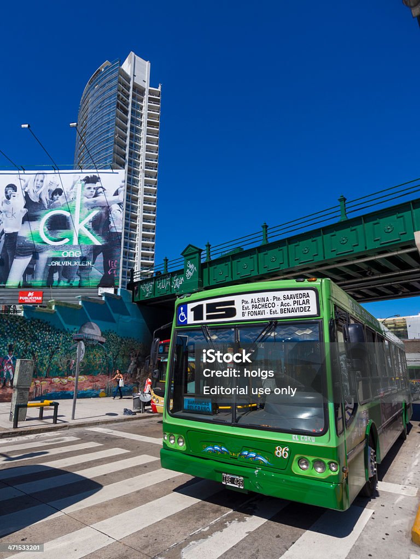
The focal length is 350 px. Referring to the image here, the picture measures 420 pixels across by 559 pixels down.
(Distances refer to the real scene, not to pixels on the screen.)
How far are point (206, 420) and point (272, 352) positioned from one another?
1350 millimetres

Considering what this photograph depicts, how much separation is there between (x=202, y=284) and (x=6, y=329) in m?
10.7

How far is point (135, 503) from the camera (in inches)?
203

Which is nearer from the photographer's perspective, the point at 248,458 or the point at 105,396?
the point at 248,458

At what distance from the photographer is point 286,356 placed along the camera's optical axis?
4660 mm

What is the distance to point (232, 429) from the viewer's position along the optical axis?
15.3ft

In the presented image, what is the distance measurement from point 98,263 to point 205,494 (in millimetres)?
26659

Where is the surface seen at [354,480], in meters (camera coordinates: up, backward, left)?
(-2.54, -4.45, -1.82)

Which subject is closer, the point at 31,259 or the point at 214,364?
the point at 214,364

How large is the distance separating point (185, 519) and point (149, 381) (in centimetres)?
1156

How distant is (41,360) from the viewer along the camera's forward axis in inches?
782

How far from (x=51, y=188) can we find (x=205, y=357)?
30675mm

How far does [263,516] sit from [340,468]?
1.48 meters

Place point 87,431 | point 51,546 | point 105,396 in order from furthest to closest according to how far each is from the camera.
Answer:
point 105,396 → point 87,431 → point 51,546

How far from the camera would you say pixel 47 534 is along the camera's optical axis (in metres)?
4.16

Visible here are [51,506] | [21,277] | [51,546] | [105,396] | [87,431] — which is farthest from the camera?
[21,277]

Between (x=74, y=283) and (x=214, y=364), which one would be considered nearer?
(x=214, y=364)

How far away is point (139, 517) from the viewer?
15.3 ft

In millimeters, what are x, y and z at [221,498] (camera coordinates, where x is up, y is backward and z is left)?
(-3308, -5340, -169)

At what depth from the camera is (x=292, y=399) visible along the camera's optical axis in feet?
14.9

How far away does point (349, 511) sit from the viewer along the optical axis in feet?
16.1

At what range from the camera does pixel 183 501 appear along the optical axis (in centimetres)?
517

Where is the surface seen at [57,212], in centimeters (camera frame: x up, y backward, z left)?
(577, -3044, 1311)
